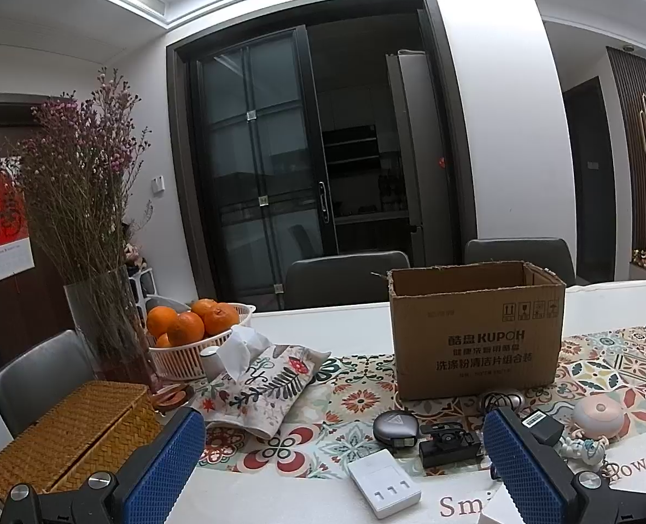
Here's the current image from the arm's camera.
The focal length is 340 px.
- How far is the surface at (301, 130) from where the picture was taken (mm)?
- 1706 mm
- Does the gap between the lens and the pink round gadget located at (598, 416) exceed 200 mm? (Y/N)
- Y
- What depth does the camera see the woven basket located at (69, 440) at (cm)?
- 25.9 cm
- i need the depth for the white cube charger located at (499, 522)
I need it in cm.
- 17.8 cm
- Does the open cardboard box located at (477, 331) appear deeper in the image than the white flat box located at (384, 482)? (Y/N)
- Y
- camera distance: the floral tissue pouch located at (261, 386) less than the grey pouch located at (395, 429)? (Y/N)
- N
